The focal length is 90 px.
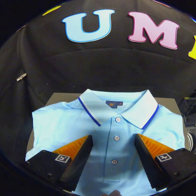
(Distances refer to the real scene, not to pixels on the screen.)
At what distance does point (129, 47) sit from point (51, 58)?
56.3cm

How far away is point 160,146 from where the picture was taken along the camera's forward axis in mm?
77

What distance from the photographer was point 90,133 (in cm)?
15.0

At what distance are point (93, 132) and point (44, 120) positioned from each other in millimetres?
128

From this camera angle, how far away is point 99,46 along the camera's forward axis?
47.0 centimetres

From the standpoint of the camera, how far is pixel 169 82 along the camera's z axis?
579mm

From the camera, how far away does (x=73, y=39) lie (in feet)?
1.419

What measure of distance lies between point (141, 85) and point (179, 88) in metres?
0.420

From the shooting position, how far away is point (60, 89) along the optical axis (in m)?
0.810

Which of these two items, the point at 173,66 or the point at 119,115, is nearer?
the point at 119,115

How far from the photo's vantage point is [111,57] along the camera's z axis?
527 mm

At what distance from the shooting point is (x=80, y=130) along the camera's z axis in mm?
158

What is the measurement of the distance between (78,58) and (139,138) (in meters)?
0.622

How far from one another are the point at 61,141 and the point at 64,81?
676 millimetres

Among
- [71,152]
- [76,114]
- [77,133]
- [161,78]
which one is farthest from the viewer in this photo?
[161,78]

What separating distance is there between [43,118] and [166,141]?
0.265m

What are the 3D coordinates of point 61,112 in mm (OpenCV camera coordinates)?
(-86, 37, 195)

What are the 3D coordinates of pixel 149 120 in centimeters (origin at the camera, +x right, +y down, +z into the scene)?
(9.7, 4.9, 14.3)

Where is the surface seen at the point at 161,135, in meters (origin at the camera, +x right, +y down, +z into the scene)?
(0.108, 0.076, 0.112)

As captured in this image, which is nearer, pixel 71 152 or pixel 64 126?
pixel 71 152

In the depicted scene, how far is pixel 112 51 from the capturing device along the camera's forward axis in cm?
49.5

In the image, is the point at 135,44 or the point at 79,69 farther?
the point at 79,69

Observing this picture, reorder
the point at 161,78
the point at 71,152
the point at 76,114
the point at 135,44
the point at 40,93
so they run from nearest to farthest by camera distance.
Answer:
the point at 71,152
the point at 76,114
the point at 135,44
the point at 161,78
the point at 40,93
